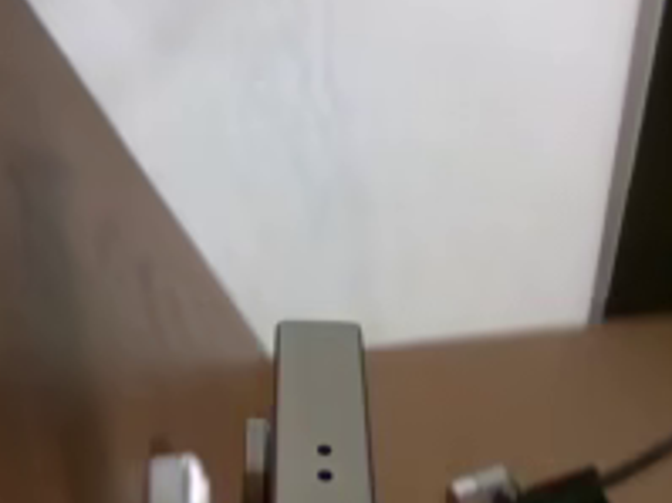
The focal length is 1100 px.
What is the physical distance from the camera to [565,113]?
78.2 centimetres

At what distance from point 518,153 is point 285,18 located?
0.25m

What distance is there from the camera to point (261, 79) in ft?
2.38

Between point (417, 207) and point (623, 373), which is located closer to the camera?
point (417, 207)

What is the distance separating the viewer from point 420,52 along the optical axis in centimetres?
70.4

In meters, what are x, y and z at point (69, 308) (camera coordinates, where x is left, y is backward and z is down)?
(0.158, -0.653, 0.034)

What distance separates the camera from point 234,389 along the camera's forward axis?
107.9cm

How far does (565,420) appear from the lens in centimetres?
114.1

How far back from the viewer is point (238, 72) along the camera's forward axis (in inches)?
28.11

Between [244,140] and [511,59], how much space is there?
201 mm

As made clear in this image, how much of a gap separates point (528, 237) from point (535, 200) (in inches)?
2.83

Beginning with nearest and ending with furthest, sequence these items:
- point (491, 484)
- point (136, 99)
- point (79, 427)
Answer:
point (491, 484) < point (79, 427) < point (136, 99)

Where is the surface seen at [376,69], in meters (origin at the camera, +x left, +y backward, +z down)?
(-0.027, -0.718, -0.119)

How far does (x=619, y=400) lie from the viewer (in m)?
1.13

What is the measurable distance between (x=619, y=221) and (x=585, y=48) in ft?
0.95

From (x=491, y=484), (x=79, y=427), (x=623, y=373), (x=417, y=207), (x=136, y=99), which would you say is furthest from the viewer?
(x=623, y=373)

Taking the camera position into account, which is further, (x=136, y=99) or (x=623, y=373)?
(x=623, y=373)

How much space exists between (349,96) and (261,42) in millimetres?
88

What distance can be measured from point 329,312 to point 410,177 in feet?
0.97

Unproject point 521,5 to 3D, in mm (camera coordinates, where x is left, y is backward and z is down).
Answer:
(-113, -664, -149)

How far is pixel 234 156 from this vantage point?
2.690 ft

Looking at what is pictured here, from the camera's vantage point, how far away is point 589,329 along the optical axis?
1177mm
